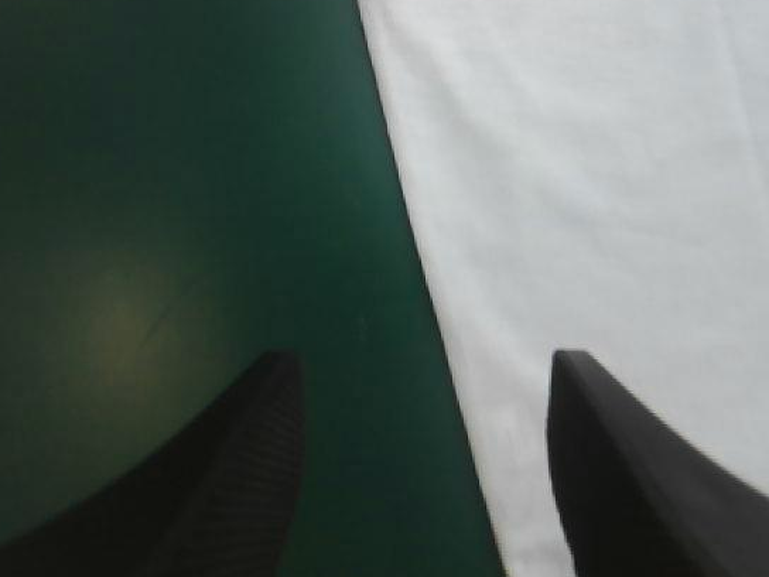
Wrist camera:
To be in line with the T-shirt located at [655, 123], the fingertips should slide eight centimetres right.
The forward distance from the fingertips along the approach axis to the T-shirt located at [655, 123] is fourteen centimetres.
